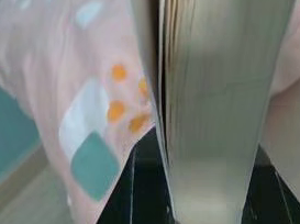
Please report the distance between the lens and the point at (226,186).
(1) 1.6 cm
(2) 7.1 cm
(3) 3.4 cm
(4) 0.8 cm
2
Please report the distance between the lens and the point at (298,131).
(1) 34.1 cm
(2) 7.1 cm
(3) 15.6 cm
1
Need depth of the point at (47,88) from the camera.
(1) 24.4 cm
(2) 35.9 cm
2
What's the distance to the point at (67,122) from the camera position?
(1) 55.7 cm
(2) 34.3 cm
(3) 21.1 cm
(4) 90.4 cm
2
the depth at the point at (286,214)?
(1) 7.3 cm
(2) 5.0 cm
1
Compute the depth of the point at (1,210) in camera coordinates.
(1) 812.3 cm
(2) 408.2 cm
(3) 205.2 cm
(4) 103.1 cm
4
